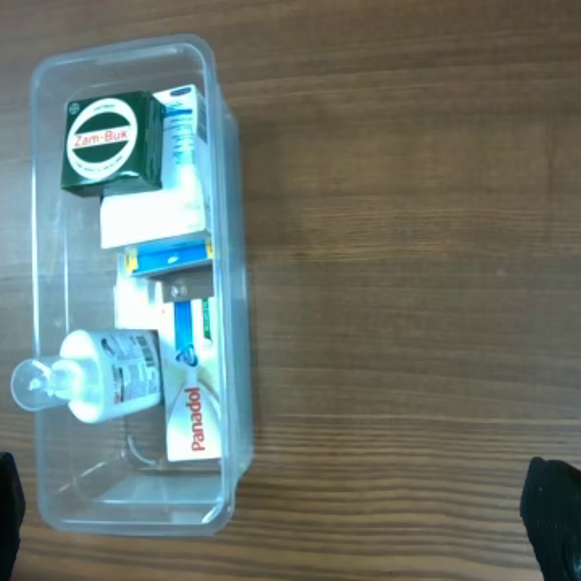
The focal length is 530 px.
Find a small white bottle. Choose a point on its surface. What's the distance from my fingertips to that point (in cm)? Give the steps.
Where the fingertips would meet: at (284, 481), depth ≈ 9.5 cm
Small white bottle: at (102, 378), depth ≈ 33.6 cm
Forward = object depth - fingertip depth = 33.6 - 9.5 = 24.1 cm
Right of the fingertips ≈ -11.7 cm
Down from the fingertips ≈ 2.3 cm
Total distance = sqrt(forward^2 + right^2 + down^2) = sqrt(24.1^2 + (-11.7)^2 + 2.3^2) = 26.9 cm
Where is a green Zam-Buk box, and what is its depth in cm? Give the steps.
Location: (117, 121)
Edges: (66, 143), (162, 143)
Size in the image = 162 - 66 = 96 px
True size ≈ 6.6 cm
Distance = focal length * true size / size in the image = 530 * 6.6 / 96 = 36.4 cm
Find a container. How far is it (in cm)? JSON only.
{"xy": [113, 489], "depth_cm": 38.7}
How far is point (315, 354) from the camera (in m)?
0.411
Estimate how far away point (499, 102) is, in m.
0.399
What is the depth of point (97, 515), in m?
0.338
